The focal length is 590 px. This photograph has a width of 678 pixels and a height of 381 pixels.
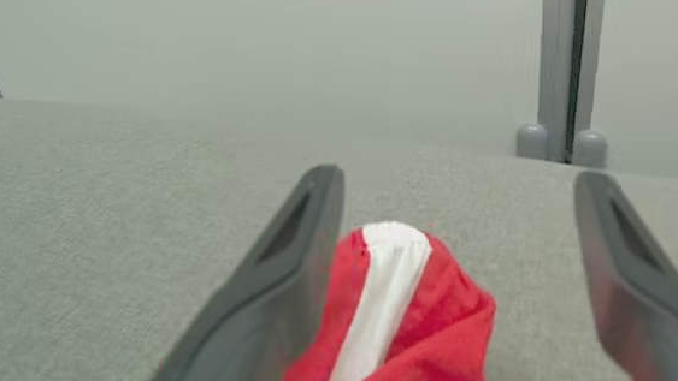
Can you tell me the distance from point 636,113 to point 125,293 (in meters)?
0.543

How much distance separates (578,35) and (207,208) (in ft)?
1.478

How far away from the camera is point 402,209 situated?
14.66 inches

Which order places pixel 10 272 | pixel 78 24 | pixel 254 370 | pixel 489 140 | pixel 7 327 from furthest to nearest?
1. pixel 78 24
2. pixel 489 140
3. pixel 10 272
4. pixel 7 327
5. pixel 254 370

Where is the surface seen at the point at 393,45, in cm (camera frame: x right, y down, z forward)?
(6.6, -18.1, 71.7)

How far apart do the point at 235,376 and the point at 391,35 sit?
0.679 m

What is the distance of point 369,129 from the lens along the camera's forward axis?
808 mm

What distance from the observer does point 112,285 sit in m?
0.350

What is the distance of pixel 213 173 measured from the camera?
0.447m

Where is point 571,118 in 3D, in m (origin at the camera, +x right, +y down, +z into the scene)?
(0.280, -0.088, 0.673)

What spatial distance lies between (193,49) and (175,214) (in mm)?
537

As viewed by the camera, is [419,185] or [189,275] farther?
[419,185]

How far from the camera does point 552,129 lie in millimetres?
680

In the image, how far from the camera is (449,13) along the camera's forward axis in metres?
0.659

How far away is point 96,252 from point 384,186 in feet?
0.575

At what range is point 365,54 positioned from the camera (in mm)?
745

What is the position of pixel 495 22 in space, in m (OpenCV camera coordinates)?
(0.175, -0.193, 0.637)

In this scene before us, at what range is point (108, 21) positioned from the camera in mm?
931

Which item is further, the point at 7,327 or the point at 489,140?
the point at 489,140

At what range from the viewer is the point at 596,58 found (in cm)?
60.5

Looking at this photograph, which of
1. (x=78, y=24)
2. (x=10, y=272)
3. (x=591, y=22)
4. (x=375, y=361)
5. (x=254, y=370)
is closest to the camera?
(x=254, y=370)

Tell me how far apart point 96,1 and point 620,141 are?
765 millimetres

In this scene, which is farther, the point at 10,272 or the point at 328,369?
the point at 10,272
